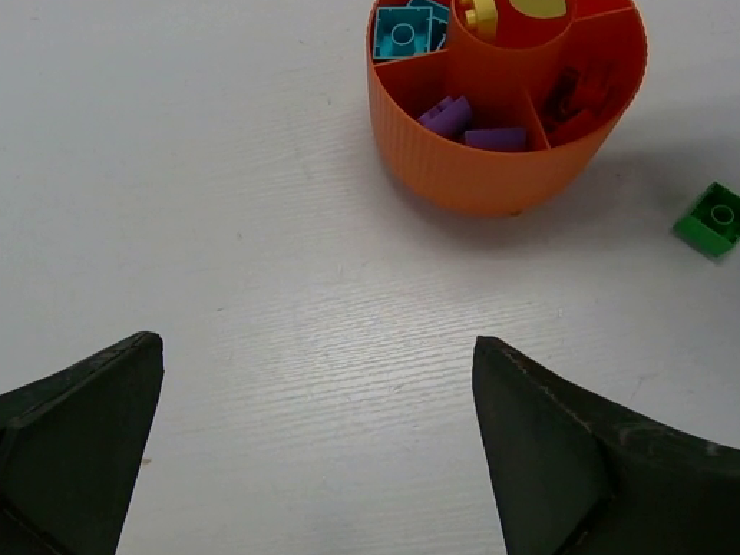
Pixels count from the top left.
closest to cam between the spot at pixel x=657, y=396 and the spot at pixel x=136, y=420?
the spot at pixel x=136, y=420
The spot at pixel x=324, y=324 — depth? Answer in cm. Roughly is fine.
around 36cm
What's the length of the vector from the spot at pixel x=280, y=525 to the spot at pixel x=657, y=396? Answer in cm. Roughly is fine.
around 23cm
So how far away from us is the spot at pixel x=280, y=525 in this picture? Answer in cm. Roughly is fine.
around 32cm
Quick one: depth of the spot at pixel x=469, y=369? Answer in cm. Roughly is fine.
around 34cm
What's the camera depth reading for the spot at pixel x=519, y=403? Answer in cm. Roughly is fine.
around 11cm
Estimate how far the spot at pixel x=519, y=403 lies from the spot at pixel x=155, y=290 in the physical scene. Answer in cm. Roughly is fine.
around 31cm
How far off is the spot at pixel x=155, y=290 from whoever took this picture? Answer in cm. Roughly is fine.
around 36cm
